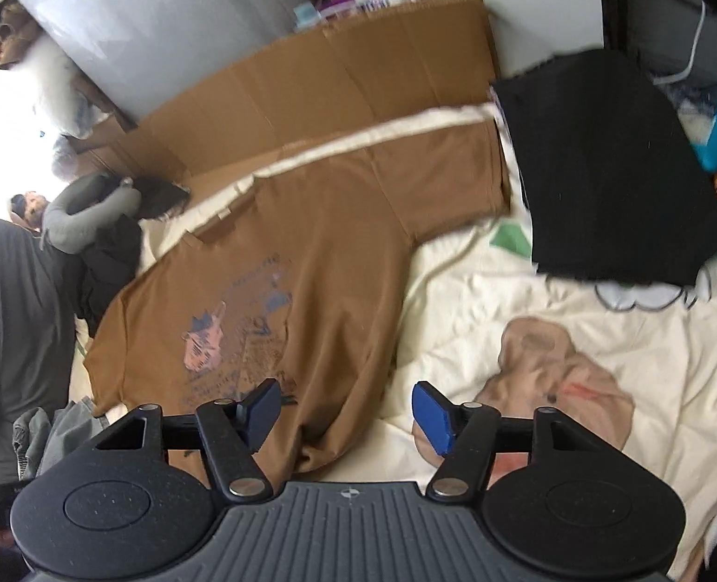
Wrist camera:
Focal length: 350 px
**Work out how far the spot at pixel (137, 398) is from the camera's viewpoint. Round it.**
48 cm or so.

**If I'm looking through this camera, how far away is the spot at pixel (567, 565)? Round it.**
About 3 cm from the camera.

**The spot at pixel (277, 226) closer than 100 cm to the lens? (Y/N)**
Y

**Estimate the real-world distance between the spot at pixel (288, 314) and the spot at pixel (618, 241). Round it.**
Roughly 40 cm in a straight line.

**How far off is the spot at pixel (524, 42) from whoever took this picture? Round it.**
Roughly 39 cm from the viewpoint.

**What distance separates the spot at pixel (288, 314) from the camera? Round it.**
44 cm, roughly.

